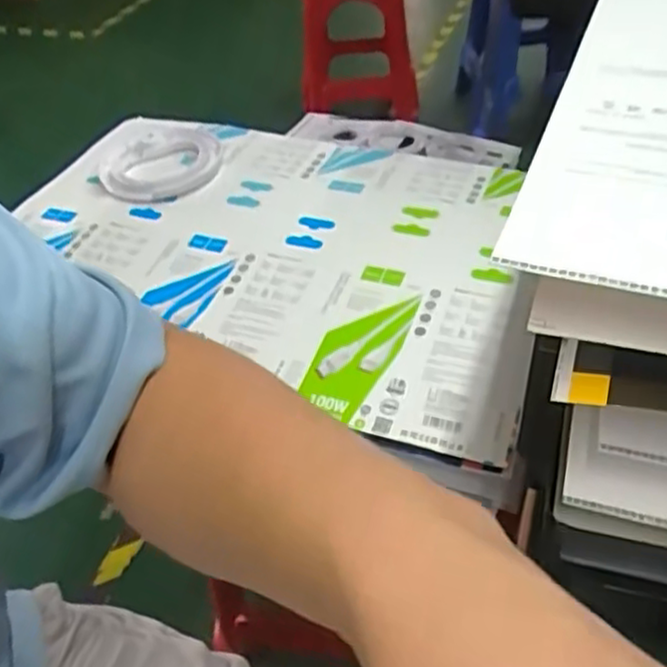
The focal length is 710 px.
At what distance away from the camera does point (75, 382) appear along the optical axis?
29.2 centimetres

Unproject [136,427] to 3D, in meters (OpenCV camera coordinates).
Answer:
(-0.087, 0.041, 0.312)

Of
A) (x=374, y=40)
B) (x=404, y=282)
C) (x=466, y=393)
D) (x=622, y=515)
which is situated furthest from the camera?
(x=374, y=40)

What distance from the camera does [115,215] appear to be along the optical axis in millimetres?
737

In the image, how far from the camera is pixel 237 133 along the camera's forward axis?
0.830 m

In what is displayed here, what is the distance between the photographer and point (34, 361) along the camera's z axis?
275 mm

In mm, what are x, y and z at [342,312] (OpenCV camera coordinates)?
(7, -18, 611)

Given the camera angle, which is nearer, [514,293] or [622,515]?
[622,515]

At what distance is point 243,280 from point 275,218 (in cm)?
8.8

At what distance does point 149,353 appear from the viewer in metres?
0.319

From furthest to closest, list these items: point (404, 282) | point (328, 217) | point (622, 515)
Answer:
point (328, 217), point (404, 282), point (622, 515)

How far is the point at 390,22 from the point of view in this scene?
1.988 m

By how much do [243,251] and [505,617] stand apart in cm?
53.2

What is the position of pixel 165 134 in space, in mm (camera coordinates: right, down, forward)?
(-189, -225, 801)

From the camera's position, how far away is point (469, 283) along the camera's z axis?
613 millimetres

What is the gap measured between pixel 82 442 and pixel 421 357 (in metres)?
0.315

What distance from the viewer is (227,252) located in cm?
67.0

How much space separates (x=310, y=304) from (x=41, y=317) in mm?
352

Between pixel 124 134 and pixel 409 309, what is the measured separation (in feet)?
1.408

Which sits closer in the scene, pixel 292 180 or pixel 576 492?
pixel 576 492

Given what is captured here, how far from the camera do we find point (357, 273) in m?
0.634

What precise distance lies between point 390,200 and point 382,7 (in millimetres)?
1435

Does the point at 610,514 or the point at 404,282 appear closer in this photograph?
the point at 610,514
